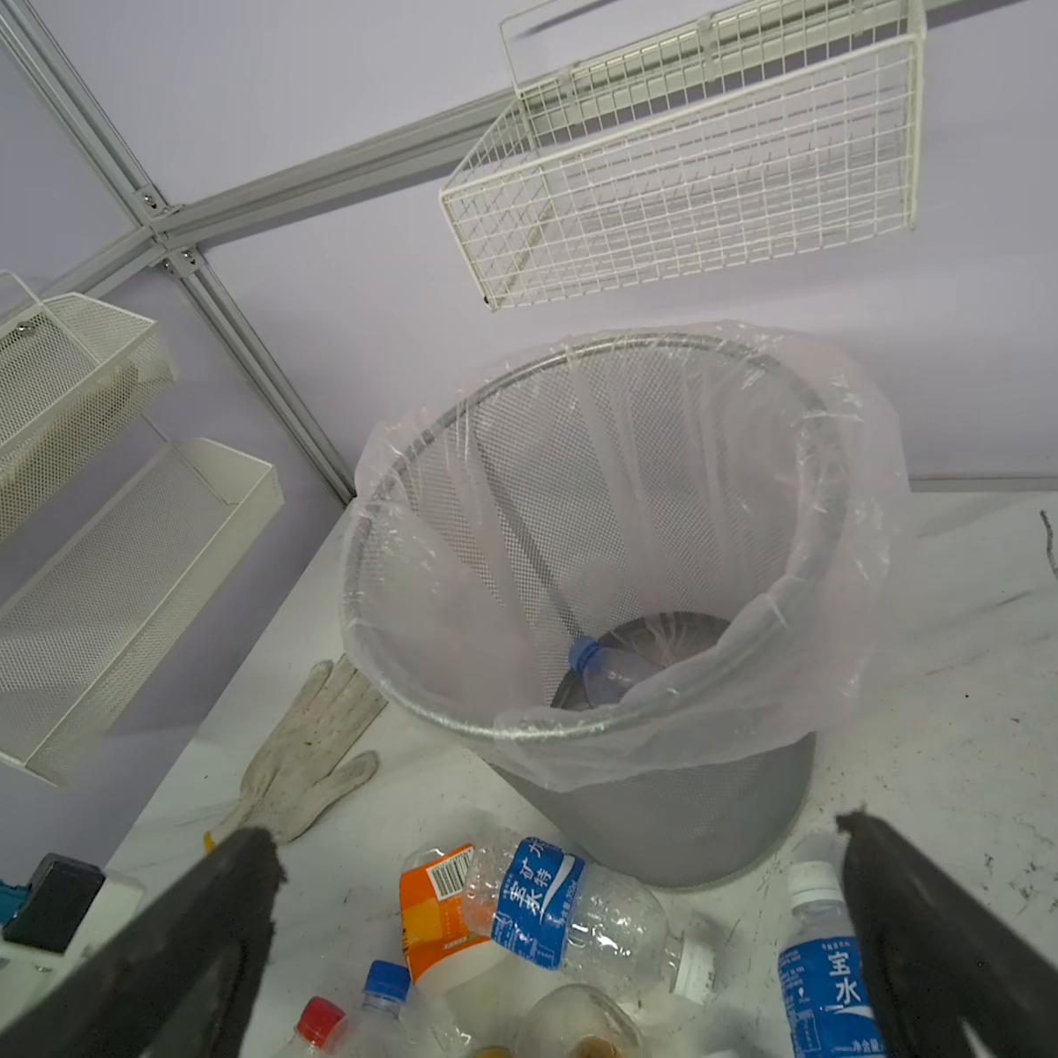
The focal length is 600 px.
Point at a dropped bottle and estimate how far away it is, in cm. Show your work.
Position in the image: (575, 916)
Opposite edges: (469, 871), (713, 977)
Apparent size = √((713 - 469)² + (977 - 871)²) = 266 px
Real size ≈ 16.3 cm
Distance from the camera = focal length · real size / apparent size = 600 · 16.3 / 266 = 36.8 cm
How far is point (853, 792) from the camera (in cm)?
42.7
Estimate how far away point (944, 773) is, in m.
0.416
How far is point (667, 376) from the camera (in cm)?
38.6
